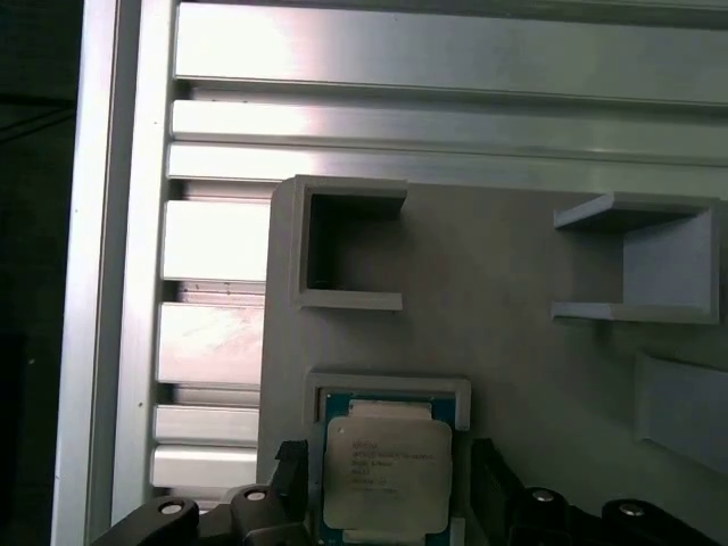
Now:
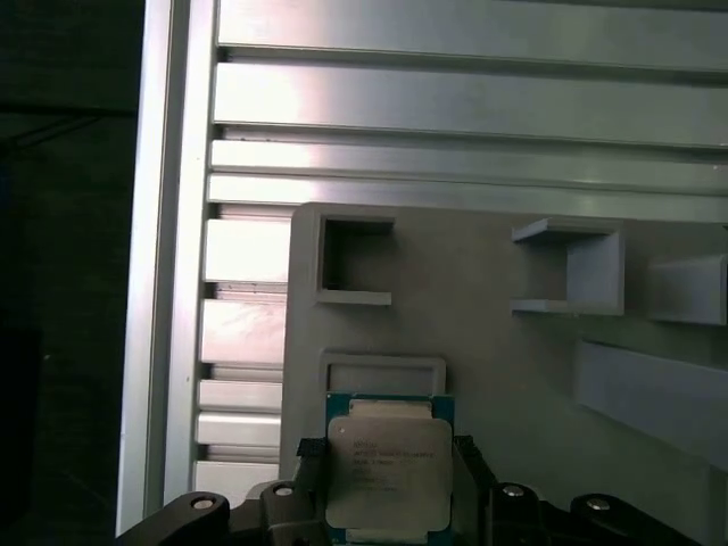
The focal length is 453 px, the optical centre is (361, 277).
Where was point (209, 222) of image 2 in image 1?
[169, 203]
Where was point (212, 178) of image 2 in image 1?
[173, 147]
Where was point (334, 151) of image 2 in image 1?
[327, 115]
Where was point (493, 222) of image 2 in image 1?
[529, 203]
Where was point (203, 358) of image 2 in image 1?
[160, 377]
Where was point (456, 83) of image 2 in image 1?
[481, 30]
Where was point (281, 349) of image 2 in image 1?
[258, 367]
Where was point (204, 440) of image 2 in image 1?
[161, 483]
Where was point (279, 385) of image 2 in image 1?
[256, 411]
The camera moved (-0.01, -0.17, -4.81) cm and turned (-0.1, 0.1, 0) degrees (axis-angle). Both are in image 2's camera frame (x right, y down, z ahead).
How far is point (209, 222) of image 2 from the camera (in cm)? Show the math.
Match in image 1: (169, 203)
Lens distortion: small
Without the rotation = (169, 203) rotated by (0.1, -0.1, 0) degrees = (168, 202)
Parallax in x = 168 - 209 = -41 px
Pixels from centre = 168 - 361 = -193 px
Depth = (focal length · move right - pixels from centre · move ahead) / parallax = (453 · (-0.01) - (-193) · (-4.81)) / (-41) = (-4.53 - 928.33) / (-41) = -932.86 / (-41) = 22.8 cm
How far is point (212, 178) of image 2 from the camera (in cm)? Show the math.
Match in image 1: (173, 147)
Lens distortion: small
Without the rotation = (173, 147) rotated by (0.1, -0.1, 0) degrees = (172, 146)
Parallax in x = 172 - 212 = -40 px
Pixels from centre = 172 - 361 = -189 px
Depth = (focal length · move right - pixels from centre · move ahead) / parallax = (453 · (-0.01) - (-189) · (-4.81)) / (-40) = (-4.53 - 909.09) / (-40) = -913.62 / (-40) = 22.8 cm
